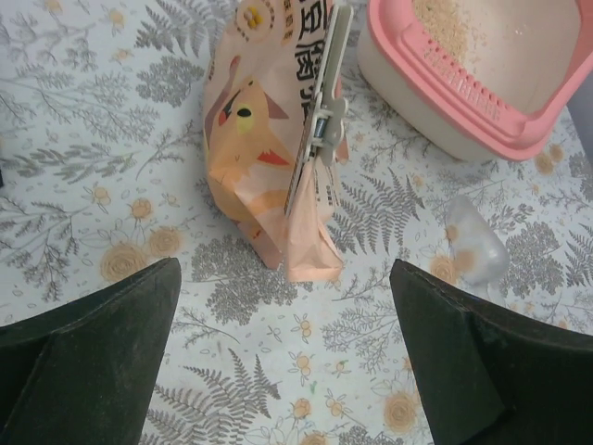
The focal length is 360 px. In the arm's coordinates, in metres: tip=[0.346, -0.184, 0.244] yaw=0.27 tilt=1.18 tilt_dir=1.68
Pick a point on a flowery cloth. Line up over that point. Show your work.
Flowery cloth: at (274, 362)
Going straight down, the gripper lands at: (205, 302)
Error right in the image: about 0.072 m
Error up in the image: about -0.056 m
Image right, in the arm's axes = (cos(yaw), sin(yaw)) = (cos(0.27), sin(0.27)) = (0.964, 0.267)
Image up, in the arm's axes = (-sin(yaw), cos(yaw)) = (-0.267, 0.964)
Move = error right * image right + error up * image up = 0.072 * (0.964, 0.267) + (-0.056) * (-0.267, 0.964) = (0.084, -0.035) m
New position = tip + move = (0.346, -0.184) + (0.084, -0.035) = (0.430, -0.219) m
Length of the move = sqrt(0.084^2 + (-0.035)^2) = 0.091 m
Lined up before the move (within 0.02 m)? 0.091 >= 0.02, so no
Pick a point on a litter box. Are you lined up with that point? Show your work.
Litter box: at (493, 106)
Going straight down, the gripper lands at: (205, 302)
Error right in the image: about 0.297 m
Error up in the image: about 0.223 m
Image right, in the arm's axes = (cos(yaw), sin(yaw)) = (cos(0.27), sin(0.27)) = (0.964, 0.267)
Image up, in the arm's axes = (-sin(yaw), cos(yaw)) = (-0.267, 0.964)
Move = error right * image right + error up * image up = 0.297 * (0.964, 0.267) + 0.223 * (-0.267, 0.964) = (0.227, 0.294) m
New position = tip + move = (0.346, -0.184) + (0.227, 0.294) = (0.573, 0.110) m
Length of the move = sqrt(0.227^2 + 0.294^2) = 0.371 m
Lined up (within 0.02 m)? 0.371 >= 0.02, so no
